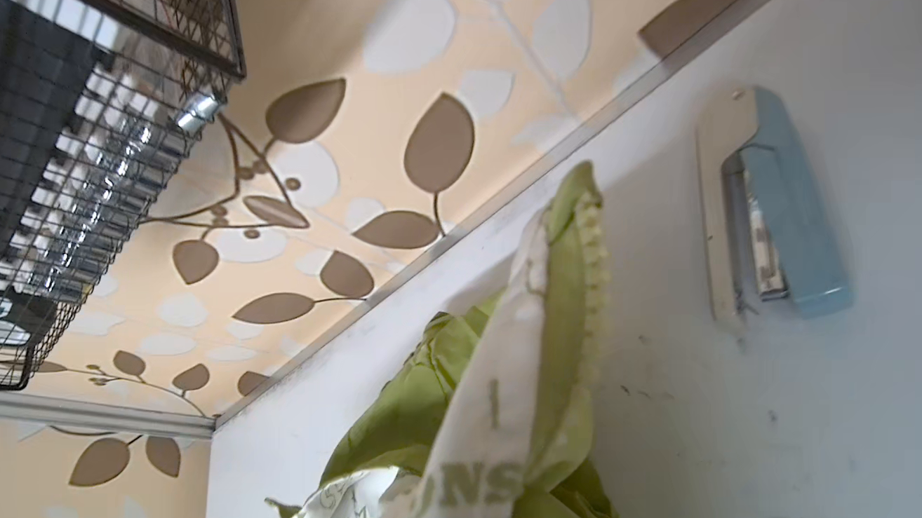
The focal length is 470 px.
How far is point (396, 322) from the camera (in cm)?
58.4
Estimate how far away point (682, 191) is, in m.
0.37
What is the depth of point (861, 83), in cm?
30.0
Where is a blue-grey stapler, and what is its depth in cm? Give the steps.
Pixel: (760, 196)
Edges: (731, 89), (781, 297)
Size in pixels = √((781 − 731)² + (297 − 89)²) = 214 px
Actual size ≈ 13.4 cm
Depth = focal length × actual size ÷ size in pixels = 470 × 13.4 ÷ 214 = 29.4 cm
